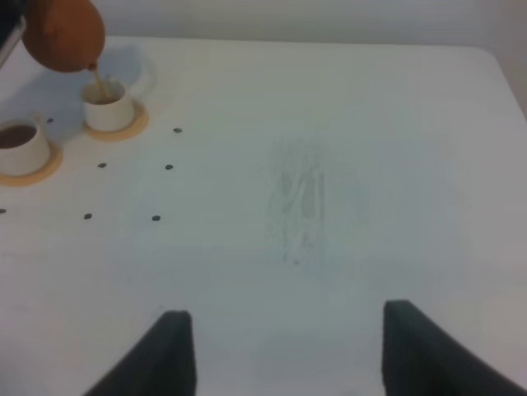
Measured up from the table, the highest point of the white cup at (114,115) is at 0.040 metres.
